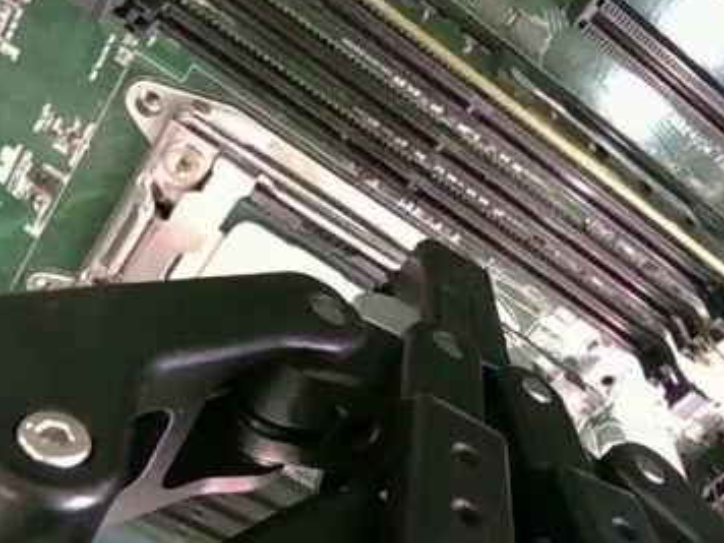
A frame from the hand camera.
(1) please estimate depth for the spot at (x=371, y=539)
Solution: 3.2 in
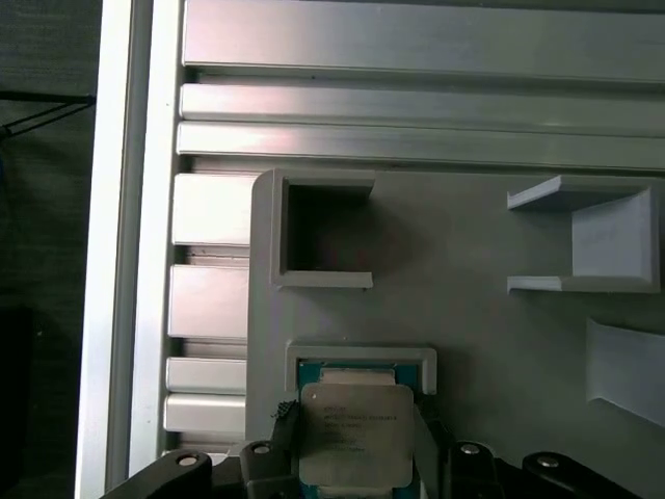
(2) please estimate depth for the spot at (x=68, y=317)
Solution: 39.7 in
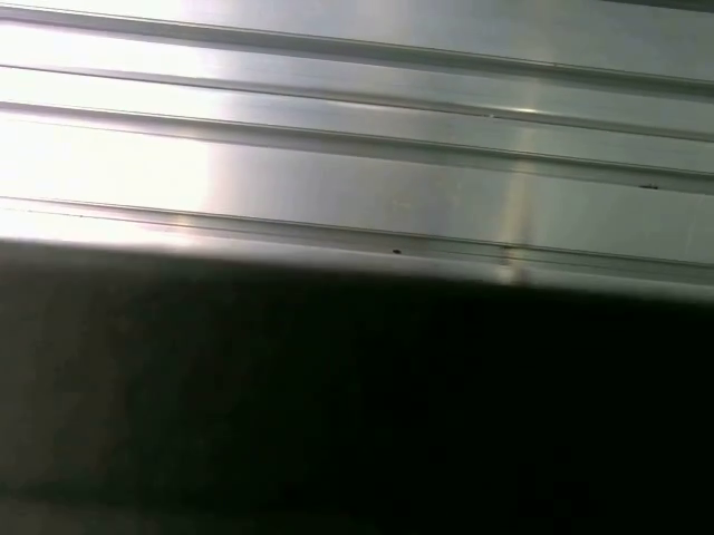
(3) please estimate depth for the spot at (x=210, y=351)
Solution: 7.0 in
